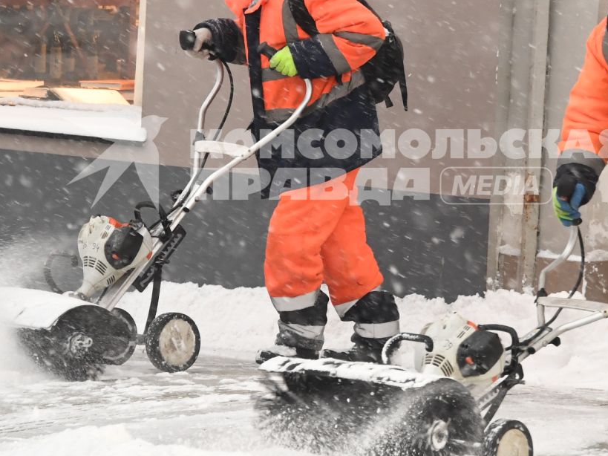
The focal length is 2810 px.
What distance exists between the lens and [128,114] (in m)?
16.7

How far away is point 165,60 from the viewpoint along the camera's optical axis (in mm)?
15863

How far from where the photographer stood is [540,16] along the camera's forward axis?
46.9 ft

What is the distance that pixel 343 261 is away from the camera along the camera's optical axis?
39.3 feet

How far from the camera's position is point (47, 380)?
1227 centimetres

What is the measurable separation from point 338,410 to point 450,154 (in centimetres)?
549

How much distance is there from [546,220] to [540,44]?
35.9 inches

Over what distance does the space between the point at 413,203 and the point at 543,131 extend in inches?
44.8

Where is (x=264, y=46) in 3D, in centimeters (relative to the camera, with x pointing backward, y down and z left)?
(-1143, -74, 16)

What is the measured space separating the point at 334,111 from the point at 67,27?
5802 mm

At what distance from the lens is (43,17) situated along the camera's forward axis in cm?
1744

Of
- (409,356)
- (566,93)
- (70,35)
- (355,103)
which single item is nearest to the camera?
(409,356)

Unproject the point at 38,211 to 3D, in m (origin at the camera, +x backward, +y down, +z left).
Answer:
(-16.53, -0.10, 1.56)

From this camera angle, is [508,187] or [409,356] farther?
[508,187]

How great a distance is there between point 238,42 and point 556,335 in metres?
3.58

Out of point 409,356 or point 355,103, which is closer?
point 409,356

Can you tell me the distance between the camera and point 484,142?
14685mm

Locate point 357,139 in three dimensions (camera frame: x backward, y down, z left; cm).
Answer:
(-1183, -37, -23)

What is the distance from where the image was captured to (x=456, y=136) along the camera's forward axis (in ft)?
48.6

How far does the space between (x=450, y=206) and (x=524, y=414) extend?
11.3 feet

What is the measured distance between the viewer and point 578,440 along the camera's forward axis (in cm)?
1080

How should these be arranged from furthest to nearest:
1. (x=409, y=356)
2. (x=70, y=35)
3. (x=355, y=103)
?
(x=70, y=35) → (x=355, y=103) → (x=409, y=356)

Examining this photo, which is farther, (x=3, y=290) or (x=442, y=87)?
(x=442, y=87)
